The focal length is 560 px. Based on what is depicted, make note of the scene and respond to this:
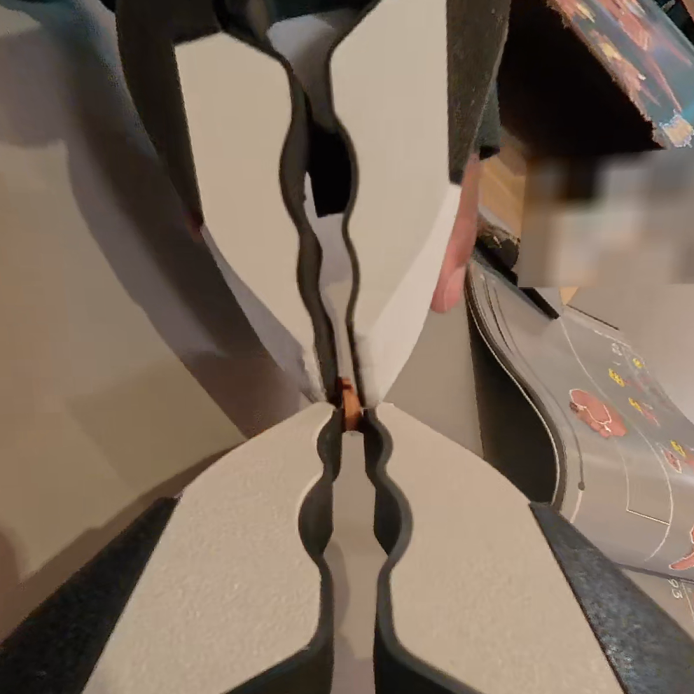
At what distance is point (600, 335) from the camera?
33.1 cm

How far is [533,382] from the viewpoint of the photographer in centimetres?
23.3

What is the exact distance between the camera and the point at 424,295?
141mm

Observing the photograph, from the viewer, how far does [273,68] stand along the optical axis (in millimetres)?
145

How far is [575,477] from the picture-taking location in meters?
0.195

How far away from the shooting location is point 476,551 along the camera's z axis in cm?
8.1

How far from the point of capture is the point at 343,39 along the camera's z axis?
142mm

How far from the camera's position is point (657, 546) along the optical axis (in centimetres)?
20.7

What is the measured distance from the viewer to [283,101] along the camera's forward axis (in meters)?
0.145

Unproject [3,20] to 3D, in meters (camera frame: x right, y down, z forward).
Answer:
(-0.126, -0.116, 0.238)

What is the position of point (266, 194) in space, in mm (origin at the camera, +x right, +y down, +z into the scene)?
(-19, -34, 144)
